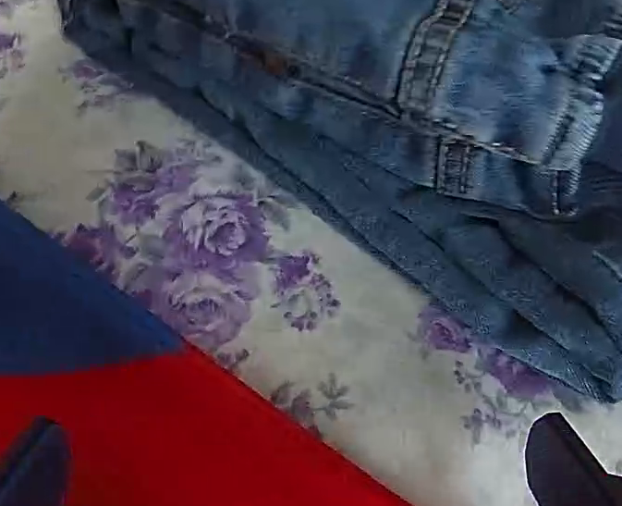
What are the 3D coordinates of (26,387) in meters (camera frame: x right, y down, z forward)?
(-0.069, 0.033, 0.124)

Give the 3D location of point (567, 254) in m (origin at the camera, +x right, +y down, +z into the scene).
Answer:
(0.064, 0.000, 0.133)

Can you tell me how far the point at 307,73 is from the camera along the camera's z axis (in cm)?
15.5

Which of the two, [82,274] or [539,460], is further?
[82,274]

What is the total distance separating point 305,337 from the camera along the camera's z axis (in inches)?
5.69

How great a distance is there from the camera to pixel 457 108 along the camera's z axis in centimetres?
12.0

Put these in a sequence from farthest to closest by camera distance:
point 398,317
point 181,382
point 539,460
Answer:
point 398,317 → point 181,382 → point 539,460

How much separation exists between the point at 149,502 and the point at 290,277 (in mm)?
70

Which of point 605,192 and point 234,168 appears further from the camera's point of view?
point 234,168

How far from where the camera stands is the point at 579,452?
0.301 feet

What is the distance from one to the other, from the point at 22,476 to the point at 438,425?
0.094 meters

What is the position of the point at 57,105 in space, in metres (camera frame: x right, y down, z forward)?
(-0.092, -0.054, 0.188)

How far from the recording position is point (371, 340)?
14.5 cm

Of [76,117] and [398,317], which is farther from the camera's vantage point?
[76,117]

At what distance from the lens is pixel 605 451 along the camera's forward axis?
128 mm

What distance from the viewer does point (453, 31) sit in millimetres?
119

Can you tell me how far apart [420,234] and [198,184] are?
0.067 meters

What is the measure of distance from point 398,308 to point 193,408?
6.0 centimetres

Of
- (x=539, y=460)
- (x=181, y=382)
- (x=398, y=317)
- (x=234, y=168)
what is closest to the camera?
(x=539, y=460)

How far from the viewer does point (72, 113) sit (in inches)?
7.32

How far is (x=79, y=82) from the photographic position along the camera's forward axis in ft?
0.640

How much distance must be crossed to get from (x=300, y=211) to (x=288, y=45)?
0.050 m

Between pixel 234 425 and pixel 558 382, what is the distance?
8.5cm
